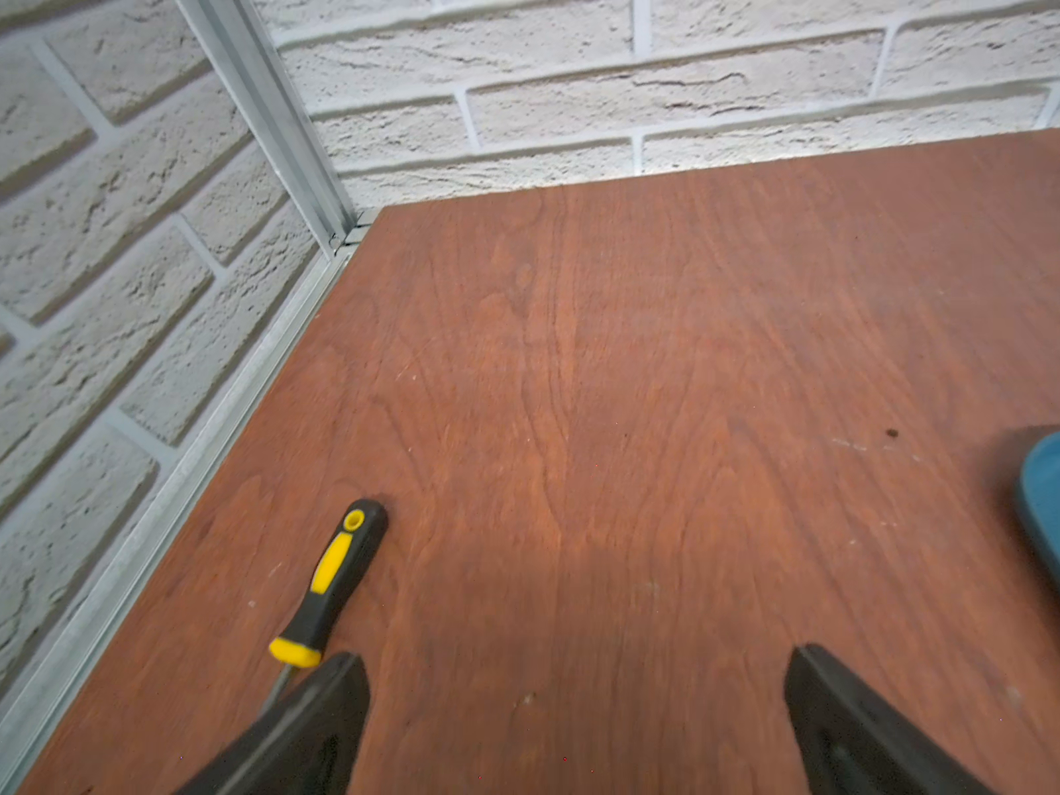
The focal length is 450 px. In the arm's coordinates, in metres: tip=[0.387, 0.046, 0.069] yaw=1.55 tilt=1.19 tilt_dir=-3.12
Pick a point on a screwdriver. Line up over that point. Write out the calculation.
Screwdriver: at (330, 585)
Where the gripper would land: (607, 708)
Gap right in the picture ≈ -0.105 m
Gap up in the picture ≈ 0.039 m
Picture right, in the arm's axes = (cos(yaw), sin(yaw)) = (cos(1.55), sin(1.55)) = (0.021, 1.000)
Picture up, in the arm's axes = (-sin(yaw), cos(yaw)) = (-1.000, 0.021)
Move = gap right × picture right + gap up × picture up = -0.105 × (0.021, 1.000) + 0.039 × (-1.000, 0.021) = (-0.041, -0.104) m
Goal = tip + move = (0.387, 0.046) + (-0.041, -0.104) = (0.346, -0.058) m
Distance to move = √((-0.041)² + (-0.104)²) = 0.112 m
Lined up to begin with (within 0.02 m)? 0.112 ≥ 0.02, so no
